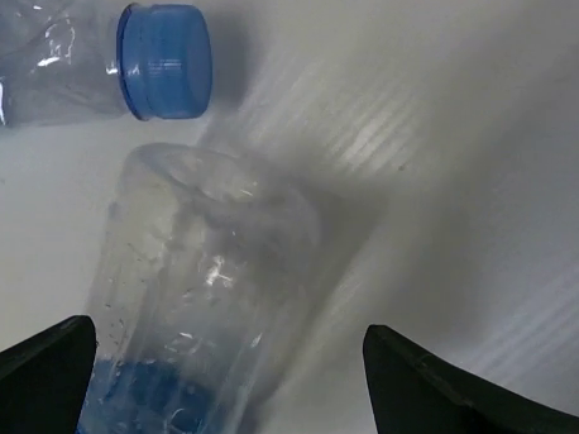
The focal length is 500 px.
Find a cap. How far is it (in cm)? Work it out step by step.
Position in the image: (164, 44)
Endpoints: (119, 62), (211, 62)
Span in pixels = 211 - 119 = 92 px
Physical span ≈ 2.8 cm
Depth = focal length * physical span / span in pixels = 500 * 2.8 / 92 = 15.2 cm
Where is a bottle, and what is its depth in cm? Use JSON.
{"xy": [213, 239], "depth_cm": 18.9}
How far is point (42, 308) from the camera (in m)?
0.23
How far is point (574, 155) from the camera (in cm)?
14.3
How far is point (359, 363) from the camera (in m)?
0.18
